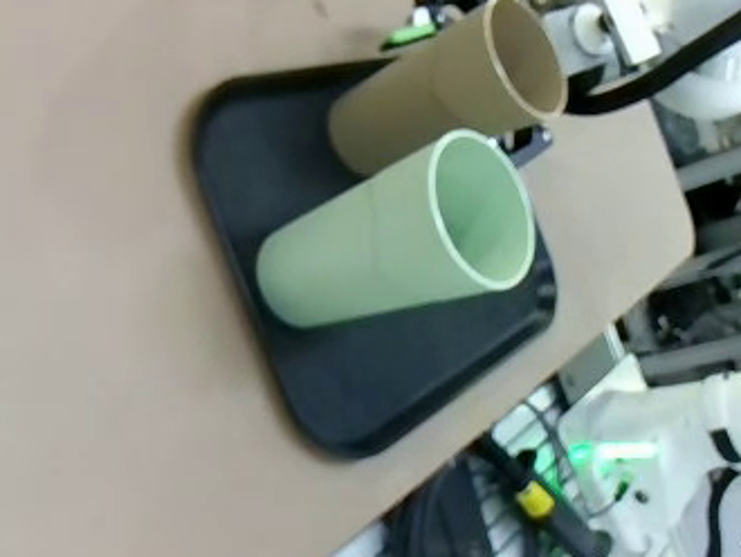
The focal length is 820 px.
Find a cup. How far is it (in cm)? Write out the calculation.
Pixel: (396, 243)
Edge pixels: (361, 184), (428, 301)
Size in the image = √((428 - 361)² + (301 - 184)²) = 135 px
Actual size ≈ 7.3 cm
Distance = focal length · actual size / size in the image = 820 · 7.3 / 135 = 44.3 cm
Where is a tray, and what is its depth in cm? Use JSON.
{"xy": [360, 382], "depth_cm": 54.8}
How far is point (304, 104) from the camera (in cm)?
57.1
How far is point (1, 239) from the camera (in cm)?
37.0
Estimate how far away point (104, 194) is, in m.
0.426
